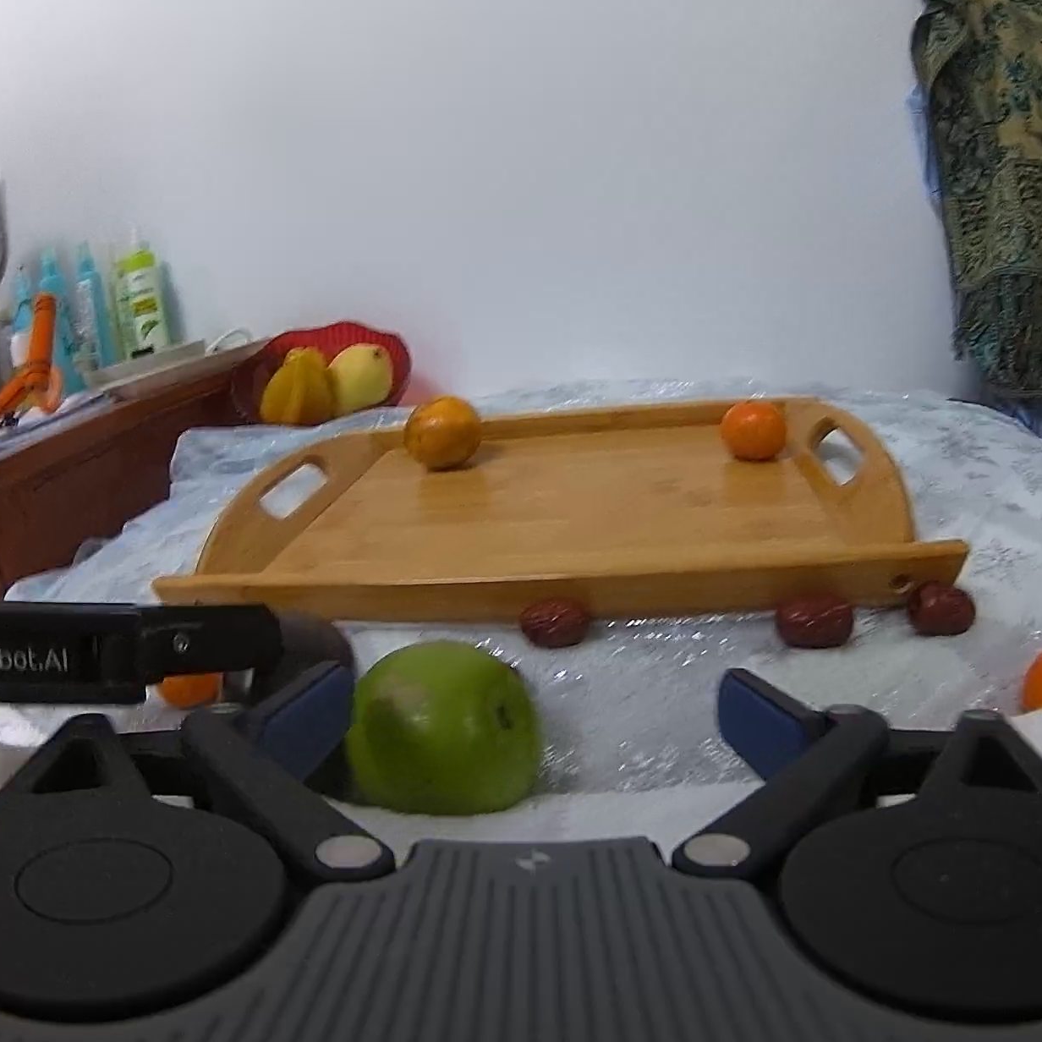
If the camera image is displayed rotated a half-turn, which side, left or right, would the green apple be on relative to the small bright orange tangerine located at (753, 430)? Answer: right
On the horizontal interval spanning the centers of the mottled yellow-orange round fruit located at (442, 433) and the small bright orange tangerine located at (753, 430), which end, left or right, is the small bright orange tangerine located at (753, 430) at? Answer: right
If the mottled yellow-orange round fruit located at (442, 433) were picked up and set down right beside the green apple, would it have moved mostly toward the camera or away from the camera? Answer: toward the camera
